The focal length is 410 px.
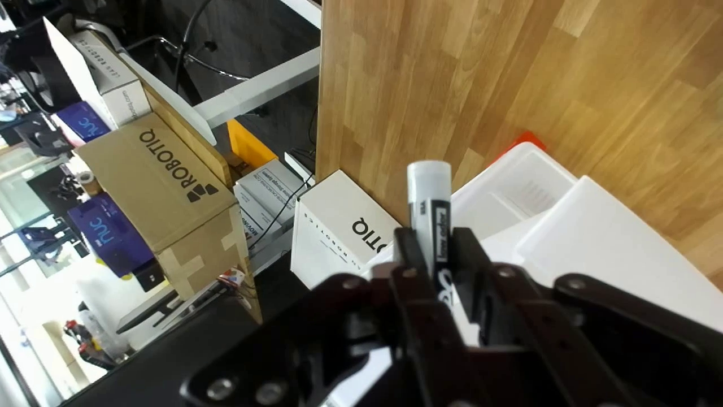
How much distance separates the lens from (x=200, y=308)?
2.118 m

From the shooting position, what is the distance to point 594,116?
1.363ft

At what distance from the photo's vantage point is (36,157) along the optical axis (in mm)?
4244

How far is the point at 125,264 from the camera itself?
113.5 cm

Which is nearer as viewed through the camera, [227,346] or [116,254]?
[116,254]

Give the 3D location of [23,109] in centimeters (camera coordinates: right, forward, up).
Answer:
(-304.0, 373.3, 86.1)

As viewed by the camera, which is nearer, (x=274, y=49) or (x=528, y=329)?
(x=528, y=329)

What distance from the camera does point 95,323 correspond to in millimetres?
1895

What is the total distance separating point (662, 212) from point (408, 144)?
0.337 m

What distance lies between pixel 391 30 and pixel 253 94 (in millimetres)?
851

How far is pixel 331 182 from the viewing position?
799 mm

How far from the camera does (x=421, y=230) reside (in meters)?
0.162

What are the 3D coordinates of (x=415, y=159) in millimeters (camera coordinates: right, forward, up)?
(84, 646, 72)

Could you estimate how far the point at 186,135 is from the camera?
119.0 cm

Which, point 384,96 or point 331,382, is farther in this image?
point 384,96

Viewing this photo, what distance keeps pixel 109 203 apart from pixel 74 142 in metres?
0.456

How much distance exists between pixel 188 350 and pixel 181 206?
3.892 feet
